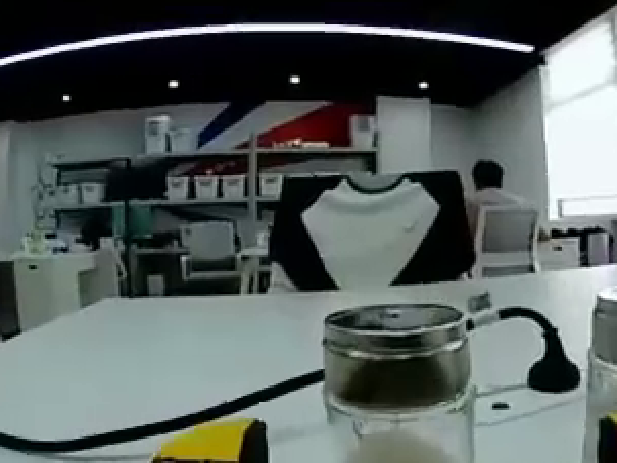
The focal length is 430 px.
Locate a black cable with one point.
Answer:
(78, 443)

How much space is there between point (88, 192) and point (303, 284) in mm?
4507

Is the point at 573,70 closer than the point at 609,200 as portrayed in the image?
No

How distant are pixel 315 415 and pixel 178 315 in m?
0.436

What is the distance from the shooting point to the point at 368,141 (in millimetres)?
4907

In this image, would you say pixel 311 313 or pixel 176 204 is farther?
pixel 176 204

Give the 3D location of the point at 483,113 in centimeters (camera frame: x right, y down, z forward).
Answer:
(218.8, -155.7, 505.4)

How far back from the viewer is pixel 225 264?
4.206 metres

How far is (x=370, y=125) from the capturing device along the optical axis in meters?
4.918

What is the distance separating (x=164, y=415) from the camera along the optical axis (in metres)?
0.262

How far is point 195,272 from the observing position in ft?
13.105

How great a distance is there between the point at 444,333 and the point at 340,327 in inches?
1.14

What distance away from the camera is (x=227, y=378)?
0.339 m

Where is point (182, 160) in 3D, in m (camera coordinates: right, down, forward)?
(-1.562, -0.840, 5.037)

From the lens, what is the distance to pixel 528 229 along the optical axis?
91.62 inches

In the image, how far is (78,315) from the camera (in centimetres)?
64.0

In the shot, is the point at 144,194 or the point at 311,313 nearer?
the point at 311,313

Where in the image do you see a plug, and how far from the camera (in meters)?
(548, 362), 0.240 meters

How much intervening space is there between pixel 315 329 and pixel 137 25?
4.178 metres
